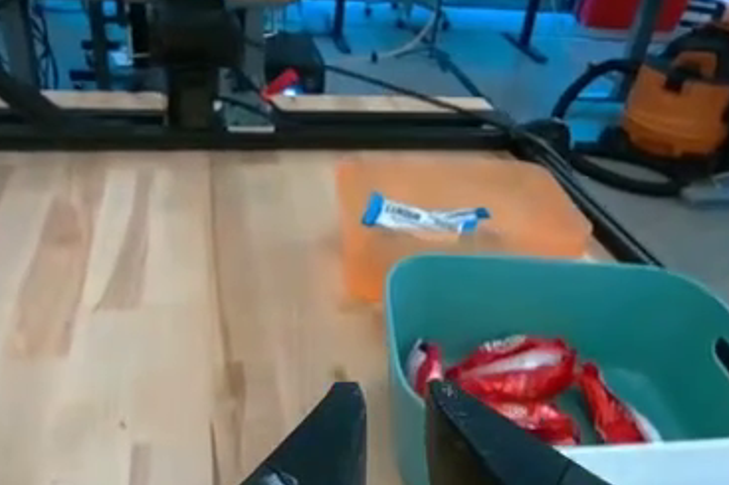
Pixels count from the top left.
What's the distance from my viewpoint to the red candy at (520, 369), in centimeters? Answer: About 39.5cm from the camera.
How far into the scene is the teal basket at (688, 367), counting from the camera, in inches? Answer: Roughly 15.7in.
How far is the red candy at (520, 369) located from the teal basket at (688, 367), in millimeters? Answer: I'd say 106mm.
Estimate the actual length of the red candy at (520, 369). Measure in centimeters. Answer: 7.3cm or so.
